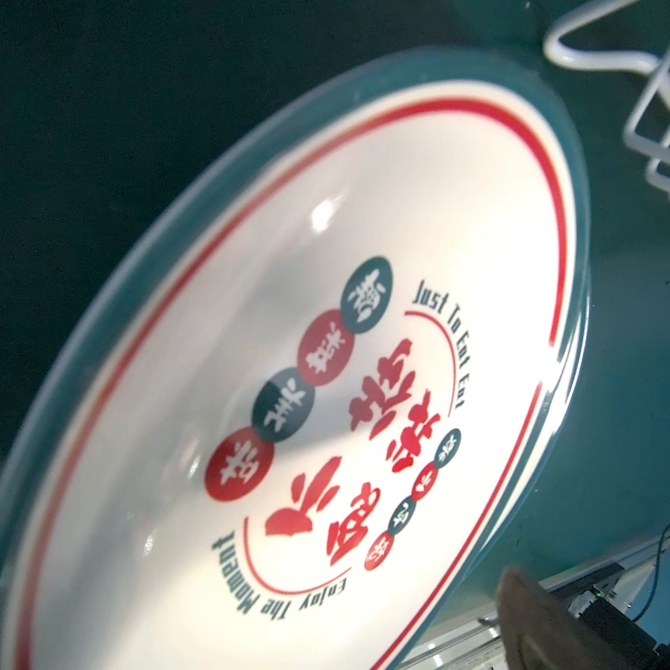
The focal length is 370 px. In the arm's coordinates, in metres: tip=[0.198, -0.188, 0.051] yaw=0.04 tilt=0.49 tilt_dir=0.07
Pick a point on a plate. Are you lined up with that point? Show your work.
Plate: pixel (287, 436)
Where the gripper would land: (265, 520)
Gap right in the picture ≈ 0.009 m
Gap up in the picture ≈ 0.024 m
Picture right, in the arm's axes = (cos(yaw), sin(yaw)) = (cos(0.04), sin(0.04)) = (0.999, 0.040)
Picture up, in the arm's axes = (-sin(yaw), cos(yaw)) = (-0.040, 0.999)
Move = gap right × picture right + gap up × picture up = 0.009 × (0.999, 0.040) + 0.024 × (-0.040, 0.999) = (0.008, 0.024) m
New position = tip + move = (0.198, -0.188) + (0.008, 0.024) = (0.206, -0.164) m
Length of the move = √(0.008² + 0.024²) = 0.025 m
Lined up (within 0.02 m)? 0.025 ≥ 0.02, so no
